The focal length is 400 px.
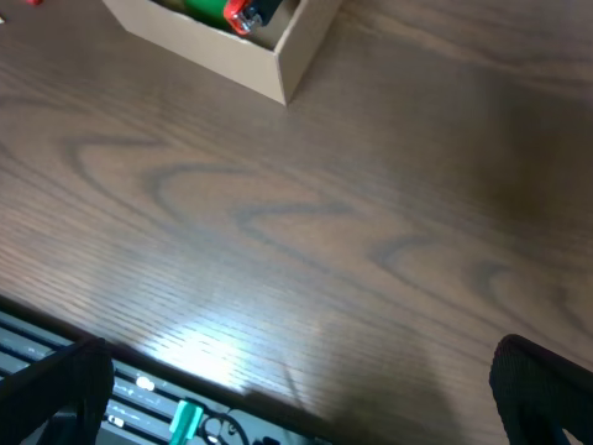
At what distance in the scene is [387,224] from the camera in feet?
1.266

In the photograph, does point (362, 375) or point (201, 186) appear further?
point (201, 186)

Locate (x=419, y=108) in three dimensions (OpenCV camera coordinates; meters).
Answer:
(0.123, -0.114, 0.397)

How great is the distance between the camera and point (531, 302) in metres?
0.371

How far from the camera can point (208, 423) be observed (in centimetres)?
35.3

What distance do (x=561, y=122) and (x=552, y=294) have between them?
6.60 inches

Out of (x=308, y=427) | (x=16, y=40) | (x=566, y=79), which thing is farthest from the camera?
(x=16, y=40)

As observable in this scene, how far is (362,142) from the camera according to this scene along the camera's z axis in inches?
15.59

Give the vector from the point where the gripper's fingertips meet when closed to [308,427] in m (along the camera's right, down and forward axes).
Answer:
(0.011, 0.154, 0.274)

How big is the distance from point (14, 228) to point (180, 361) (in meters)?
0.218

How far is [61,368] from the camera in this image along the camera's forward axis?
0.255 feet

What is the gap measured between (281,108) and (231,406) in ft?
0.941

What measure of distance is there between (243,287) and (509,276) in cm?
25.2

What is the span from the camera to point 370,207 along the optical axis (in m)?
0.389

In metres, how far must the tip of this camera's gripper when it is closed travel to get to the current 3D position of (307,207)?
0.301

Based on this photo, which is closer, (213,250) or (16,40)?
(213,250)

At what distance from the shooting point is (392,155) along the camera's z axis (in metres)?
0.393

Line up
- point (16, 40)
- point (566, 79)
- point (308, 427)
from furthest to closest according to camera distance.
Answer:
point (16, 40) > point (566, 79) > point (308, 427)

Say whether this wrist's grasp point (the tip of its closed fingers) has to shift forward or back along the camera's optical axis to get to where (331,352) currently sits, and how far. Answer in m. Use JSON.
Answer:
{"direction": "forward", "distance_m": 0.280}

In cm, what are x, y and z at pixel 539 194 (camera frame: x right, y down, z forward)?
(23.4, -2.7, 38.2)

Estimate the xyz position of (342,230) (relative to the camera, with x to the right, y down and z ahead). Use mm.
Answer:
(45, 8, 387)

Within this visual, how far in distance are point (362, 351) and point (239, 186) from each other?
0.198 m

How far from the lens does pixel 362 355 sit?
373 mm

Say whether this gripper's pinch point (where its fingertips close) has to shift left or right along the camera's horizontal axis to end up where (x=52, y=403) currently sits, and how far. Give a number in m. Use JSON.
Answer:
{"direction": "left", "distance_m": 0.046}

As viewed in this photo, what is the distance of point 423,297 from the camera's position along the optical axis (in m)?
0.377

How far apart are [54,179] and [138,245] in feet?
0.370
